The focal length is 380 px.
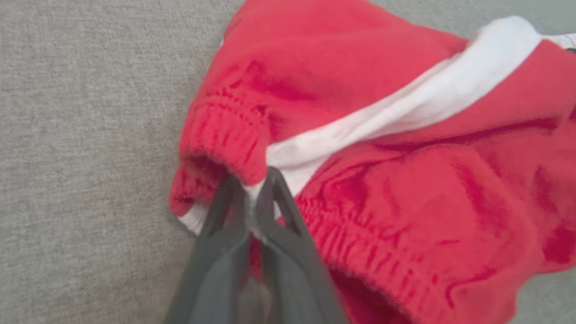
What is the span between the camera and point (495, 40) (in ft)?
0.49

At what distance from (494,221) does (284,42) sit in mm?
92

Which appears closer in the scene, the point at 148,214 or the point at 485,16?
the point at 148,214

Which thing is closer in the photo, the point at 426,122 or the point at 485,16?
the point at 426,122

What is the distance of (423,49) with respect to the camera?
0.14 metres

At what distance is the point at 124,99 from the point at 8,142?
0.04 meters

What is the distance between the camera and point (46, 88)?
124 millimetres

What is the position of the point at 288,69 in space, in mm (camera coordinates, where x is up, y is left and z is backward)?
(28, 0, -115)

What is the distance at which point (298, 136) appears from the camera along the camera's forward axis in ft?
0.37

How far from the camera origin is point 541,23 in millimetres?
351

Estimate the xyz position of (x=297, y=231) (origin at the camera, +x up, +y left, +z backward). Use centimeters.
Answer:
(-1.5, -0.2, -8.3)

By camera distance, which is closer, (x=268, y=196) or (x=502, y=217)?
(x=268, y=196)

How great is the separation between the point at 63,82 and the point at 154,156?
4.2 centimetres

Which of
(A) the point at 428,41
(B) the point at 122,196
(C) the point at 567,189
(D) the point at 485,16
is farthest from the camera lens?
(D) the point at 485,16

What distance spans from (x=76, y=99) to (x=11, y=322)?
72mm

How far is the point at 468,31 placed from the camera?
272mm

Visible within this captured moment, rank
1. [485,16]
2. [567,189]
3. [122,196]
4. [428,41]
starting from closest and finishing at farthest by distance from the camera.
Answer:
[122,196], [428,41], [567,189], [485,16]

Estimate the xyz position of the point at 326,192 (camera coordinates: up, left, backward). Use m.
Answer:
(-0.009, -0.012, -0.121)

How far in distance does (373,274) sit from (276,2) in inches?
4.67

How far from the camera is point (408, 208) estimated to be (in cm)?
12.2

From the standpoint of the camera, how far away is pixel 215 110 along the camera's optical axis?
0.330 ft

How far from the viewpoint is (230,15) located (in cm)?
17.9

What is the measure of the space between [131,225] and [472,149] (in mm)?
125
